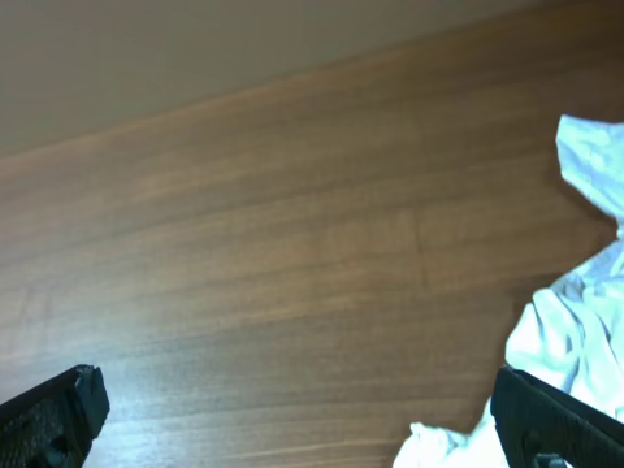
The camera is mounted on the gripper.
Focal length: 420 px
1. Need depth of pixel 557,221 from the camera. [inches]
roughly 16.3 inches
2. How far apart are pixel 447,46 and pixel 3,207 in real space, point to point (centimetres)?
roughly 69.7 centimetres
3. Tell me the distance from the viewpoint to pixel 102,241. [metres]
roughly 0.538 metres
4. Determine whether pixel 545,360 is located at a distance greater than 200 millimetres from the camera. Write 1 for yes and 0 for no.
1
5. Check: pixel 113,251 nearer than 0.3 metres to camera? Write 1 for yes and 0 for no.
0
